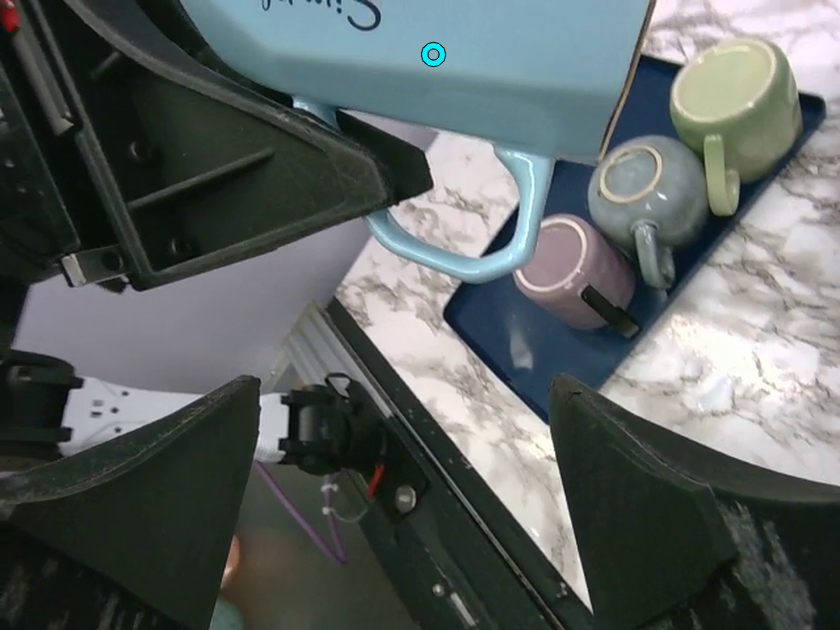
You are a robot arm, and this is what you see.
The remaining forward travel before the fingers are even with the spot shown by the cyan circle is 2.5 cm.
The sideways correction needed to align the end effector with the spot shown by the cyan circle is 0.8 cm right.
